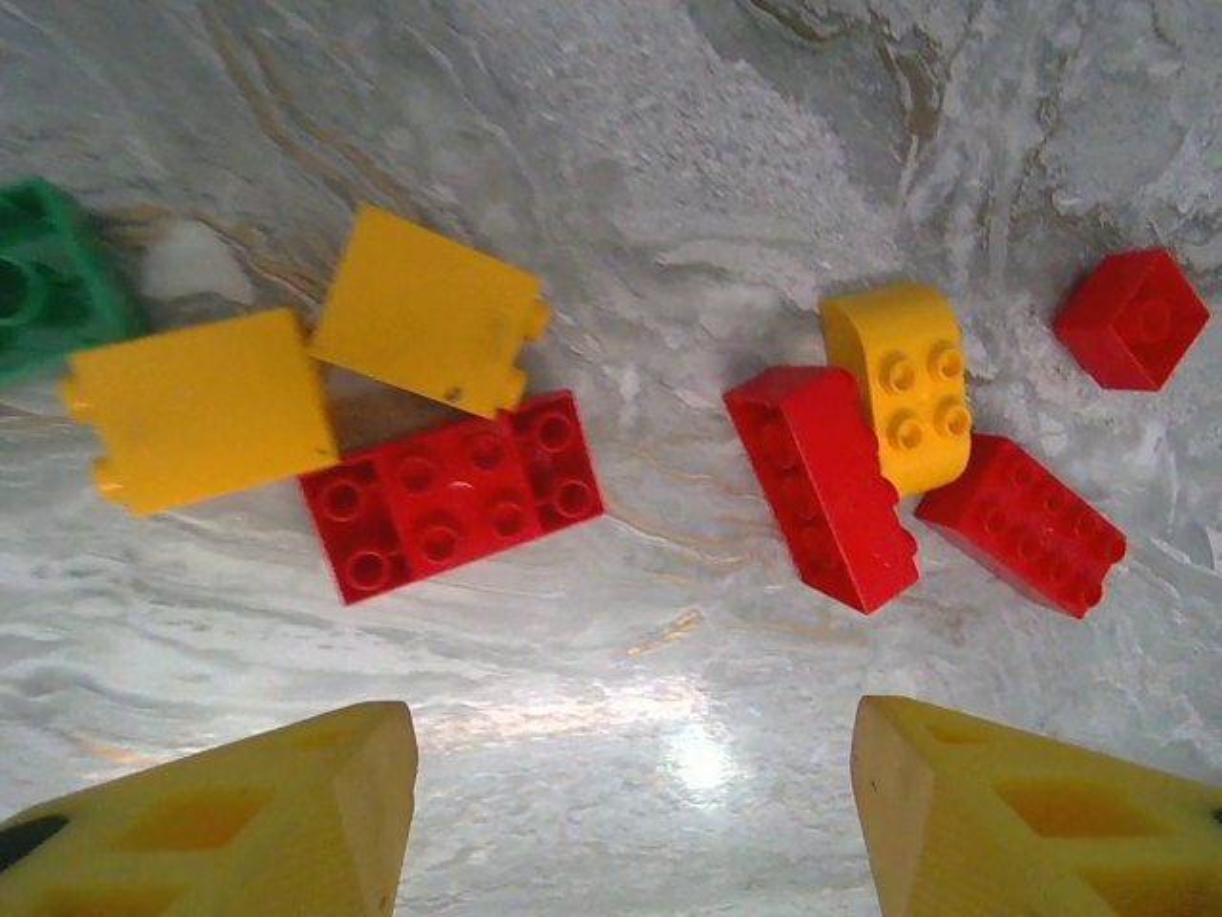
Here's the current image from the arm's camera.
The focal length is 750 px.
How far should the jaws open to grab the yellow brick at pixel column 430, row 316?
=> 1.5 in
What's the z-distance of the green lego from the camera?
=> 5.6 in
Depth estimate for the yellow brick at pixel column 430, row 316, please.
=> 6.0 in
